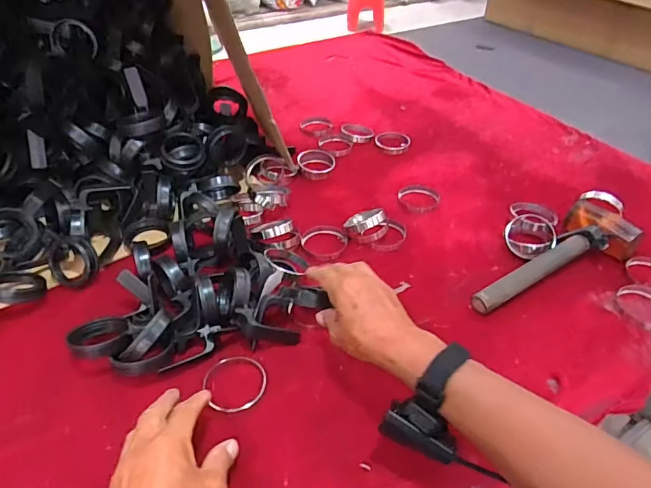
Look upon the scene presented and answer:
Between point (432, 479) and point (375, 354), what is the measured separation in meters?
0.13

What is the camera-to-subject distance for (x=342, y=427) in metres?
0.49

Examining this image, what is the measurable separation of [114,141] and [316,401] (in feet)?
1.59

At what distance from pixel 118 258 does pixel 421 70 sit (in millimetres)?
837

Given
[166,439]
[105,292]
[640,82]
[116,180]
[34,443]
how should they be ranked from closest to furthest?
1. [166,439]
2. [34,443]
3. [105,292]
4. [116,180]
5. [640,82]

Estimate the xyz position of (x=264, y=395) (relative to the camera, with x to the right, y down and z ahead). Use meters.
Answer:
(-0.068, 0.170, 0.522)

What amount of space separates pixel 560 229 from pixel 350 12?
2265 millimetres

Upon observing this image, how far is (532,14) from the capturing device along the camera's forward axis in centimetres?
125.7

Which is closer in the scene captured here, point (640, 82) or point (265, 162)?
point (265, 162)

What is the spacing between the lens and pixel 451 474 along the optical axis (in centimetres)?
44.7

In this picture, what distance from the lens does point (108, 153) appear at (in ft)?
2.29

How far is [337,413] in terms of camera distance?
0.50 meters

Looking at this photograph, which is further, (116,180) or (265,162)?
(265,162)

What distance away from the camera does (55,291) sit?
0.63m

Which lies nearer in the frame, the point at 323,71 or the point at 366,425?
the point at 366,425

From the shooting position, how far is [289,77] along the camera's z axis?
111.9 centimetres

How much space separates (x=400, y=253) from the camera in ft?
2.24

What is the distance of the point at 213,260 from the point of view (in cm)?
67.0

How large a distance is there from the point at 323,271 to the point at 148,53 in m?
0.55

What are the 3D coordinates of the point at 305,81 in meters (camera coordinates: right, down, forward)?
(-0.046, -0.383, 1.094)

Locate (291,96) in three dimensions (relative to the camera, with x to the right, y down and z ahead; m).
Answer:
(-0.077, -0.333, 1.049)

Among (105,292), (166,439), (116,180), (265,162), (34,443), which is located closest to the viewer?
(166,439)

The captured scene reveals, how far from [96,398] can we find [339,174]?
0.53 m
